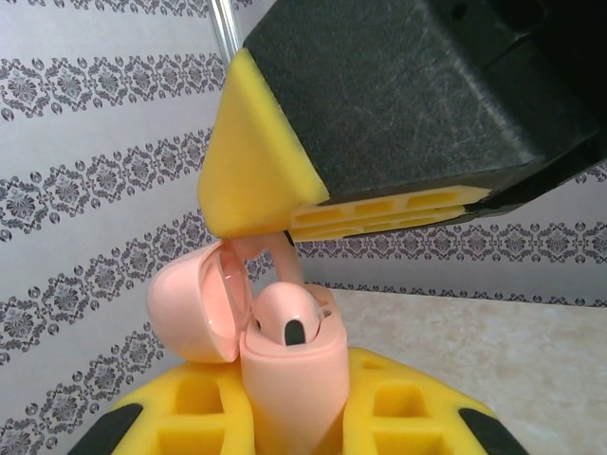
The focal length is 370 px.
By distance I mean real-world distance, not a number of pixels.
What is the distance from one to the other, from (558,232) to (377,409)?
25.77 inches

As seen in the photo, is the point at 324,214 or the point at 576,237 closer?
the point at 324,214

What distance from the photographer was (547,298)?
0.632m

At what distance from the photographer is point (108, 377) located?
0.543m

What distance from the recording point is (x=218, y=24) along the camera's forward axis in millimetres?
724

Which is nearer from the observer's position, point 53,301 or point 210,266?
point 210,266

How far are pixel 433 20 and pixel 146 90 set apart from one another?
0.642 metres

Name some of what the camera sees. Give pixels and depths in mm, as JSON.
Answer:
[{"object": "pale pink earbud", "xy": [285, 318], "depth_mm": 66}, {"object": "pale pink charging case", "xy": [289, 379], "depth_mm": 62}]

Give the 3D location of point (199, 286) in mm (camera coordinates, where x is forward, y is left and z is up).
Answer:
(68, 18, -10)

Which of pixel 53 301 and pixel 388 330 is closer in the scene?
pixel 53 301

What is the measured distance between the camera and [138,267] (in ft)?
1.938

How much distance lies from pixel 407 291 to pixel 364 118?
2.484 feet

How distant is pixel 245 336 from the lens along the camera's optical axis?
7.1 cm

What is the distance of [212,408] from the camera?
0.075 m

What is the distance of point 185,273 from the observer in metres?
0.070

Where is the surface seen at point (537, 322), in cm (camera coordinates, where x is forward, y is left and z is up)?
(53.7, -34.9, -13.4)

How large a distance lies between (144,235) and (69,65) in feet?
0.861

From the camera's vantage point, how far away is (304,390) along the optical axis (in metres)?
0.063
